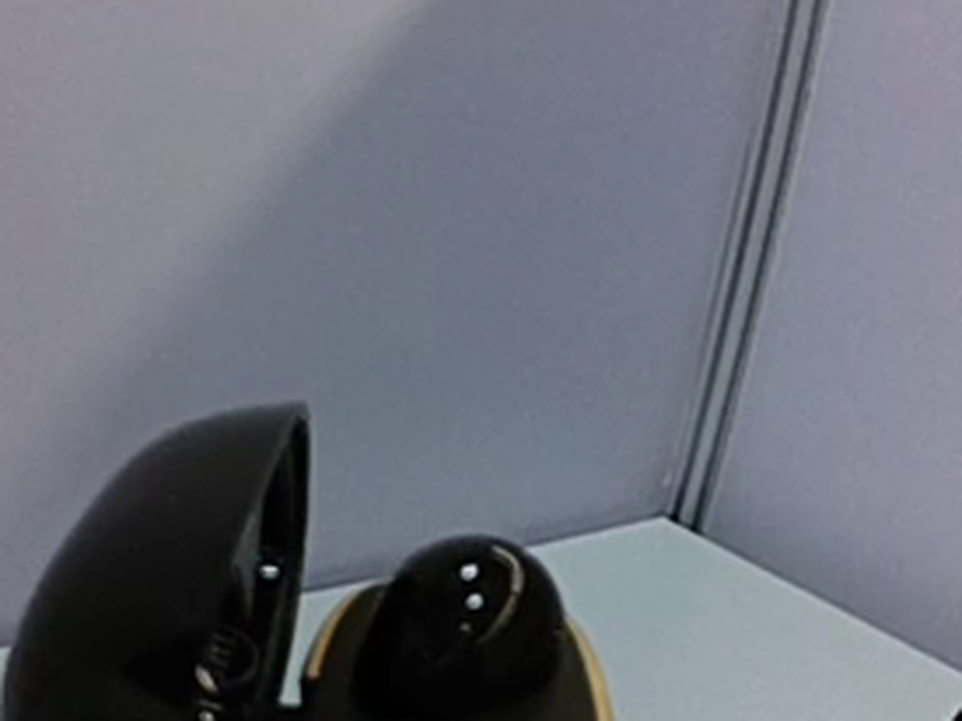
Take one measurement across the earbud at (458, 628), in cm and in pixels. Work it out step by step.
Real size ≈ 1.4 cm
Endpoints: (372, 628), (564, 628)
Size in pixels = 564 - 372 = 192 px
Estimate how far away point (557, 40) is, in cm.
78.6
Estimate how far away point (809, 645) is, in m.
0.819
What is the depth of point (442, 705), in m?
0.074
